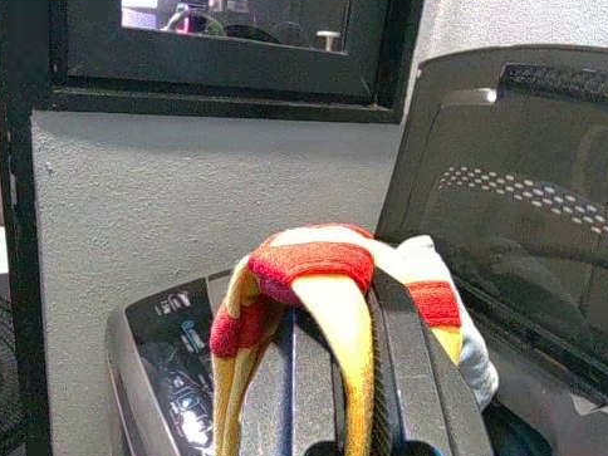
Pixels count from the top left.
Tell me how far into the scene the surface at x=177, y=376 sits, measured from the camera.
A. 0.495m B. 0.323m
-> A. 0.495m
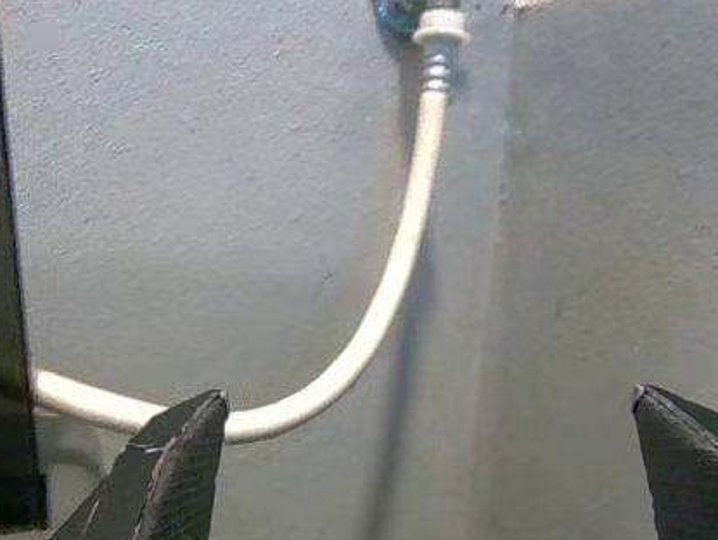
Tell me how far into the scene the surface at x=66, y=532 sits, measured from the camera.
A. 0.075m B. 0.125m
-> A. 0.075m
